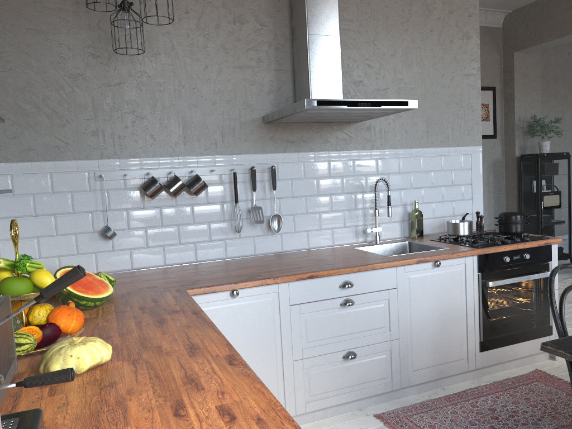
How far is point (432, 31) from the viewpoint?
3735 mm

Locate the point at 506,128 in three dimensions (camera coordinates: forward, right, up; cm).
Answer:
(657, 264, 114)

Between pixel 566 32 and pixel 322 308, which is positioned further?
pixel 566 32

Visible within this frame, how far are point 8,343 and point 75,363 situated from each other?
19cm

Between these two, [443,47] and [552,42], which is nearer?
[443,47]

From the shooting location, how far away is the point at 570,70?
277 inches

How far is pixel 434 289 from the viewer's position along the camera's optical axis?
2.96 metres

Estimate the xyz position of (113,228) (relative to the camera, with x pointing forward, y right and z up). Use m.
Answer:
(2.90, -1.13, -0.08)

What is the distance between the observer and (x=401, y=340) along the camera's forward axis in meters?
2.89

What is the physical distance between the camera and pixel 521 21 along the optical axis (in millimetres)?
6204

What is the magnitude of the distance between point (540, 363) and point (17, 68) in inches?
146

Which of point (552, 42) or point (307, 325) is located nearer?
point (307, 325)

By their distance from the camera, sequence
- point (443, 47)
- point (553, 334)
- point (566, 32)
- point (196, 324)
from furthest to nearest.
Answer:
point (566, 32) → point (443, 47) → point (553, 334) → point (196, 324)

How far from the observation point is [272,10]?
3.24 meters

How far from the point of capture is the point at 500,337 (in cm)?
317

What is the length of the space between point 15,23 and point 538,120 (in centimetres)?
564

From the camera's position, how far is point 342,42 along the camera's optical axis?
11.3 ft

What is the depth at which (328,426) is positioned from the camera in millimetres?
2686

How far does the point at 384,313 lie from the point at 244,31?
1.96 meters

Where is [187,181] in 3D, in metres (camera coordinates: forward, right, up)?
(3.05, -0.74, 0.20)

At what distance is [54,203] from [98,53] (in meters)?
0.89

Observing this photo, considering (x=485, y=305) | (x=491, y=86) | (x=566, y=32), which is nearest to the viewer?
(x=485, y=305)

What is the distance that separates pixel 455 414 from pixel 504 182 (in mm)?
4602
